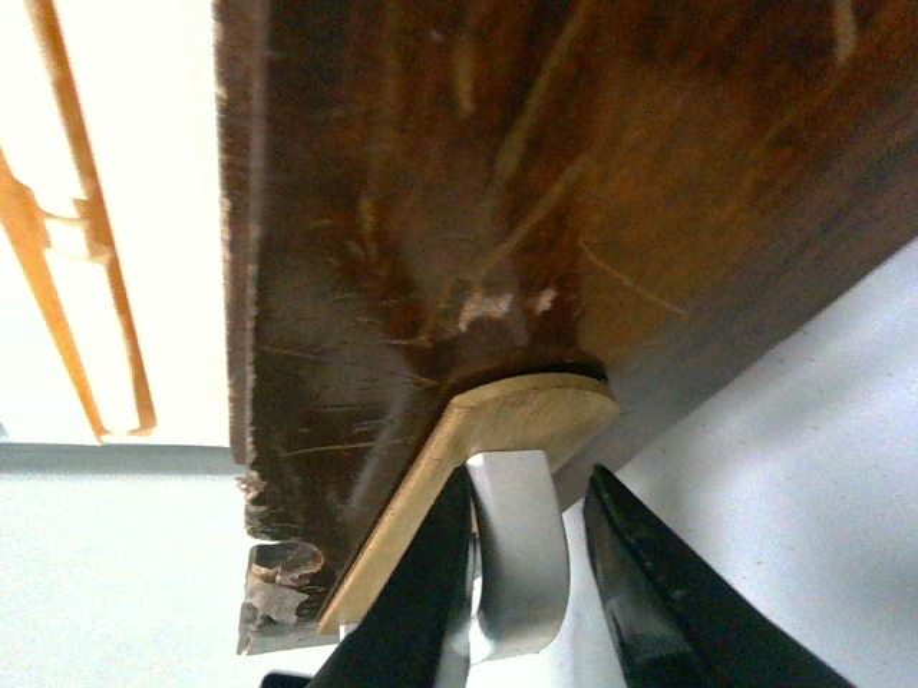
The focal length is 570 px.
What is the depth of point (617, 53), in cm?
4.9
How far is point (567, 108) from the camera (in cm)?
5.2
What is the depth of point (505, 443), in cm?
9.2
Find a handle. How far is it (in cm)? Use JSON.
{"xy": [515, 552], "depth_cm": 8.9}
